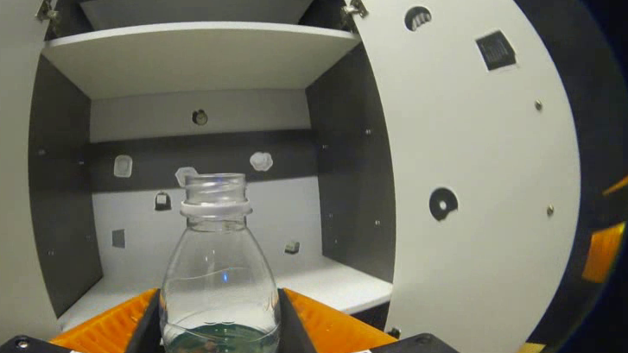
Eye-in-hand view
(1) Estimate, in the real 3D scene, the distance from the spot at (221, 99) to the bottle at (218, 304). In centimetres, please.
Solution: It's about 52.9 centimetres.
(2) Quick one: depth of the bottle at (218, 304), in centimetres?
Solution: Roughly 11.0 centimetres from the viewpoint.
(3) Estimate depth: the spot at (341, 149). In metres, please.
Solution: Roughly 0.522 metres from the viewpoint.
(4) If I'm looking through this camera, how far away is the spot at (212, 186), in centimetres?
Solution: It's roughly 11.3 centimetres from the lens.
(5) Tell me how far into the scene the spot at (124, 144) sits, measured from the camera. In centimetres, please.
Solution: Roughly 44.2 centimetres from the viewpoint.
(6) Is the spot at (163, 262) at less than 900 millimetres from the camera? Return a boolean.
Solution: True
